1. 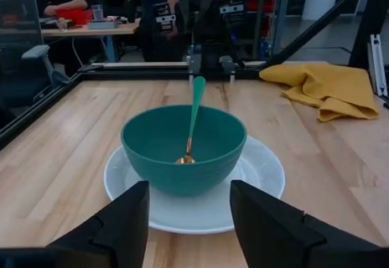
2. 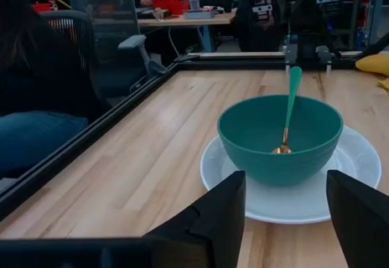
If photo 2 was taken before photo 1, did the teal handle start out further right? yes
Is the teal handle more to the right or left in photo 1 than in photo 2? left
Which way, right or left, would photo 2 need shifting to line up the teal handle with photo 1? left
